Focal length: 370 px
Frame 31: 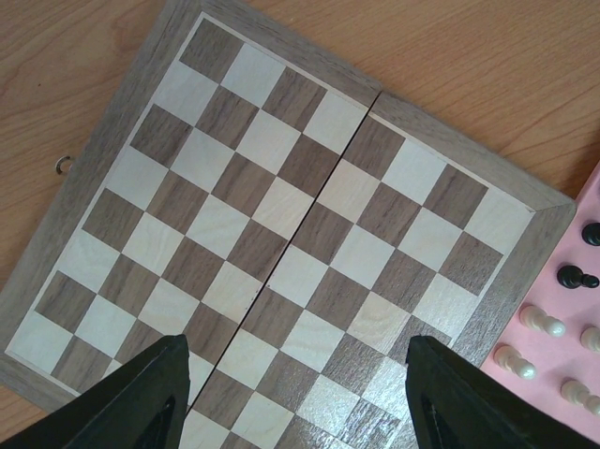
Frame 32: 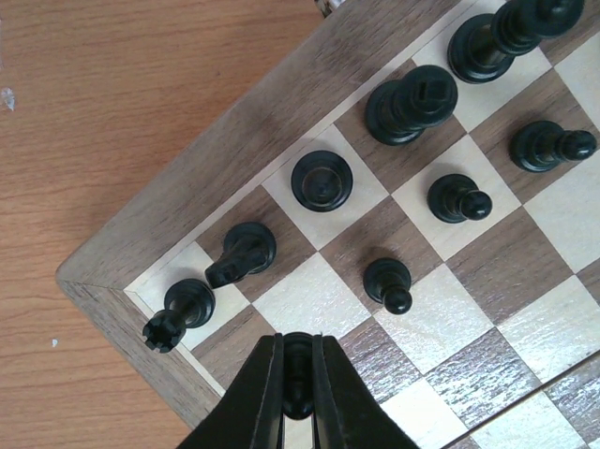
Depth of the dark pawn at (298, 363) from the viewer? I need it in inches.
3.2

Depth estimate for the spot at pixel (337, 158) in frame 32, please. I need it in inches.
4.5

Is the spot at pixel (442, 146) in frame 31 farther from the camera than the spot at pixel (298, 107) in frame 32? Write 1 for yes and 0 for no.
1

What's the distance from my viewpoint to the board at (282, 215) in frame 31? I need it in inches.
8.9

